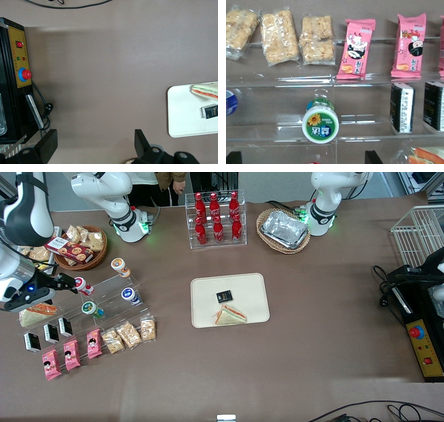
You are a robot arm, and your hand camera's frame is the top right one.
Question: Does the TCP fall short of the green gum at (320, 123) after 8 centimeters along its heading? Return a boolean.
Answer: True

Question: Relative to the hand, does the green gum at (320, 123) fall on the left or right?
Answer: Right.

